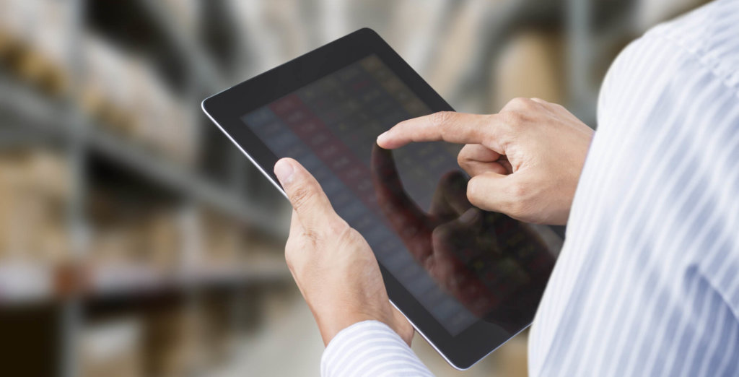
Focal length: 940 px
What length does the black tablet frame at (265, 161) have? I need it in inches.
8.9 inches
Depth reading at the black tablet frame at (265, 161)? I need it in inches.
22.9 inches
